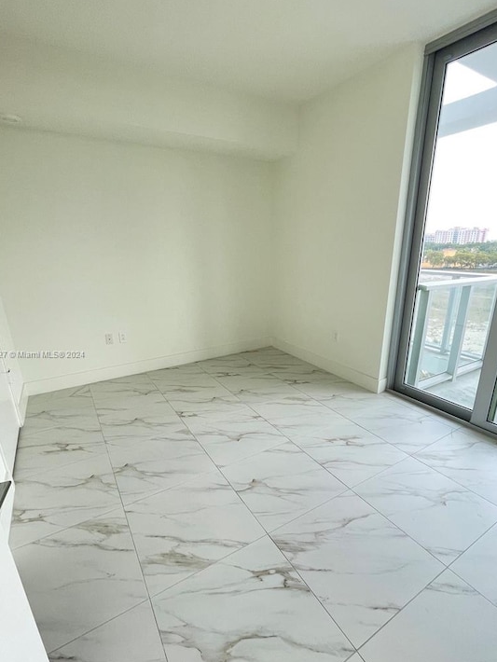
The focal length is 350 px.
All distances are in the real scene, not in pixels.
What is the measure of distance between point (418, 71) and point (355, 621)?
11.1 feet

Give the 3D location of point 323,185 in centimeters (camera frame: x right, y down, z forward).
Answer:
(74, -142, 350)

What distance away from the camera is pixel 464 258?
2.68 m

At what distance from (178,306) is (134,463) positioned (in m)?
2.04

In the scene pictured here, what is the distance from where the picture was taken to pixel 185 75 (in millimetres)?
2988

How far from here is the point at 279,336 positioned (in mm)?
4528

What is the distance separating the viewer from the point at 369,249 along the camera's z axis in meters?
3.09

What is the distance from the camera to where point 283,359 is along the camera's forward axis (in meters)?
4.22

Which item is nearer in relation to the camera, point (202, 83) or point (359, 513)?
point (359, 513)

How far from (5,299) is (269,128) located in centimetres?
290

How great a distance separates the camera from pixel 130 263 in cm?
362

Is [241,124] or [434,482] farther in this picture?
[241,124]

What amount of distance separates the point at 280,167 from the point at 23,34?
95.8 inches

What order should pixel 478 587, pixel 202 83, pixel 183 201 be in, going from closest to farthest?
pixel 478 587 → pixel 202 83 → pixel 183 201

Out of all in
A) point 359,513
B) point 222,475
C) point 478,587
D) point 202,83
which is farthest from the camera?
point 202,83

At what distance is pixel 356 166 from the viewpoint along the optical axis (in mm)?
3110

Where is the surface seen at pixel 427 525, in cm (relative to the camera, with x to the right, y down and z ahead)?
(93, 102, 170)

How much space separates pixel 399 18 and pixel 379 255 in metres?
1.50

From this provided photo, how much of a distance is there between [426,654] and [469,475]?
1.22 metres

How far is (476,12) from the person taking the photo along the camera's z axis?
7.23ft

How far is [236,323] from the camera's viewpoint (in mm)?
4389

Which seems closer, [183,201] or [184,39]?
[184,39]

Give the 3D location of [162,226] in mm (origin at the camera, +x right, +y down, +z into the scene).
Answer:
(-876, -1065, 3709)
